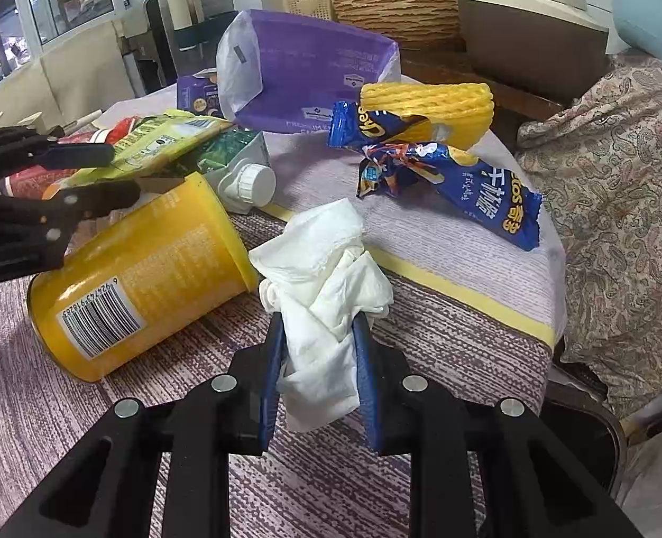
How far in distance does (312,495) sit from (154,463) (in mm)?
76

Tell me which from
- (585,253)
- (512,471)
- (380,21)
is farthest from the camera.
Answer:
(380,21)

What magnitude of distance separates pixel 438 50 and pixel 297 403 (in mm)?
647

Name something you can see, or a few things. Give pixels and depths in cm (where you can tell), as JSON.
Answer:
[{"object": "purple woven tablecloth", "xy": [318, 507], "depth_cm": 10.6}, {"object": "yellow foam fruit net", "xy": [429, 113]}, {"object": "crushed blue chip bag", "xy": [450, 179], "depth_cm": 15.9}, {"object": "yellow cylindrical snack can", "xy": [136, 279], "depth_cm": 12.1}, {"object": "crumpled white paper tissue", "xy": [326, 300], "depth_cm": 11.4}]

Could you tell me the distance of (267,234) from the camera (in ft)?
0.69

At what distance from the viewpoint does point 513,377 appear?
0.13 m

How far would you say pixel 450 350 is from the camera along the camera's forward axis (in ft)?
0.48

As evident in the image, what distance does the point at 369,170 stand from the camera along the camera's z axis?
207 mm

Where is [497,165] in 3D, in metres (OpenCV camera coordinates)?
(0.137, -0.082, 0.232)

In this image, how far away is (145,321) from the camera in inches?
4.99

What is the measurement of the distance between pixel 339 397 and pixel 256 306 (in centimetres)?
8.6

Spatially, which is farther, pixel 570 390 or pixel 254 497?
pixel 570 390

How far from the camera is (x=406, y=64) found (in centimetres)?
46.3

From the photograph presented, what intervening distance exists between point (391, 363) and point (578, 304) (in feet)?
1.94

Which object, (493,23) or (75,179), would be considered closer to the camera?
(75,179)

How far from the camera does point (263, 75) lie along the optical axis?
195 millimetres

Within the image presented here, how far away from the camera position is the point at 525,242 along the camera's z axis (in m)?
0.17

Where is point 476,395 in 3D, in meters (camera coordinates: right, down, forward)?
(0.065, 0.058, 0.129)
